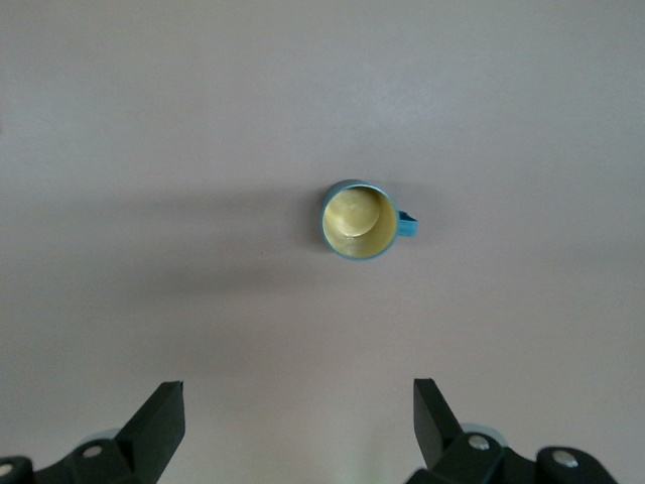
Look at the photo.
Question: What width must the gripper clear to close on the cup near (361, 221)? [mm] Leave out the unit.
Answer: 99

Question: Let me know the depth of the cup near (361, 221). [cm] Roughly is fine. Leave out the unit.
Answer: 50

